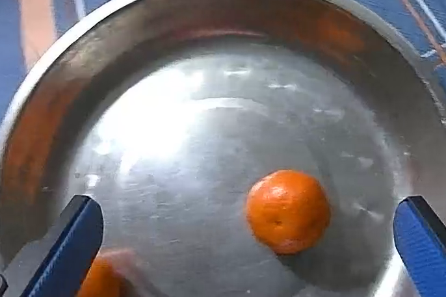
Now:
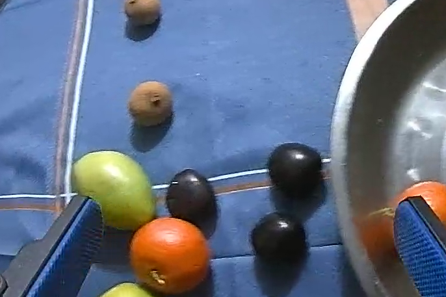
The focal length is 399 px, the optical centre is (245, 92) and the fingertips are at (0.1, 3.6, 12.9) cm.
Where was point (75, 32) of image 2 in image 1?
out of view
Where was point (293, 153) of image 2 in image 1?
out of view
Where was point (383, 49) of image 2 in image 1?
[31, 115]
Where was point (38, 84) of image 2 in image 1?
out of view
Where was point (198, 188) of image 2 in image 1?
out of view
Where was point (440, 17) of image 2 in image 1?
[100, 60]
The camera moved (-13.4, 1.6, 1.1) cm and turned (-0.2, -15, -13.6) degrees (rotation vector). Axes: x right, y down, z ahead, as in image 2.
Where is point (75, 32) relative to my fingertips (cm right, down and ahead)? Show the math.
Match in image 1: out of view, so can't triangulate
Depth by eye ≈ 29.0 cm
Right of the camera ≈ -13.3 cm
Down from the camera ≈ -4.6 cm
Offset = (right, down, depth) - fingertips = (-13.3, -4.6, 29.0) - (0.1, 3.6, 12.9) = (-13.4, -8.2, 16.1) cm
Would closing now pinch that exact spot? no
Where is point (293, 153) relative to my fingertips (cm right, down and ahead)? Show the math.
Match in image 1: out of view, so can't triangulate
Depth by eye ≈ 19.4 cm
Right of the camera = (x - centre x) × depth / focal length = (293 - 245) × 19.4 / 399 = 2.3 cm
Down from the camera = (y - centre y) × depth / focal length = (153 - 92) × 19.4 / 399 = 3.0 cm
Offset = (right, down, depth) - fingertips = (2.3, 3.0, 19.4) - (0.1, 3.6, 12.9) = (2.2, -0.6, 6.5) cm
Would closing now pinch that exact spot? no
